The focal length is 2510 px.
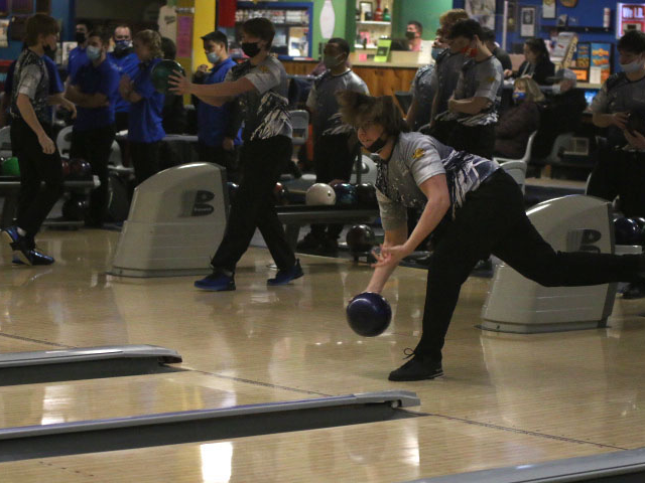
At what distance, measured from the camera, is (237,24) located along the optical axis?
32.4 meters

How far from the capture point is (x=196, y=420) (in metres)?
7.26

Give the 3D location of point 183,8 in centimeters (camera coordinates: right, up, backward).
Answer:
(-173, 292, -3148)

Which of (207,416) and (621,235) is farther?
(621,235)

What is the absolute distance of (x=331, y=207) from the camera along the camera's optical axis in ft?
51.7

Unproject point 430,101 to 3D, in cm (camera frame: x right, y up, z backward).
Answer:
(68, 89, -1584)

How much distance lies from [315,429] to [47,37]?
23.4 feet

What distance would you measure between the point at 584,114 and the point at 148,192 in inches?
476

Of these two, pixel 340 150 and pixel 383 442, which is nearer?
pixel 383 442

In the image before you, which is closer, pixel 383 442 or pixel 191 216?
pixel 383 442

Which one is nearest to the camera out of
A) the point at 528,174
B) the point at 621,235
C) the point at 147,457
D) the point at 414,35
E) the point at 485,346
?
the point at 147,457

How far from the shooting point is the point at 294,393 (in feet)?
27.8

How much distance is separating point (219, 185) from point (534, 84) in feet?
32.1

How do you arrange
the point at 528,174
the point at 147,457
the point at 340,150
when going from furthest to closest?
the point at 528,174 > the point at 340,150 > the point at 147,457

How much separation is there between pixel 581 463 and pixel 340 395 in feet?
7.23

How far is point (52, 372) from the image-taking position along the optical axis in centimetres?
882

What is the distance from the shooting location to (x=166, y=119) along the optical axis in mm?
21444

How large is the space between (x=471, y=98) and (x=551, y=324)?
10.2 feet

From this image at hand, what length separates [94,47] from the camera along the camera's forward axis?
720 inches

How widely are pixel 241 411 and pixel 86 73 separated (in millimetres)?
10881

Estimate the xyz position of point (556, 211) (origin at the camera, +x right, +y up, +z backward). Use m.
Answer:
(1.05, 0.13, -11.21)

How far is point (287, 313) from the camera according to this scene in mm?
11962

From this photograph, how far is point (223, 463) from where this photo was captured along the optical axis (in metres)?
6.66
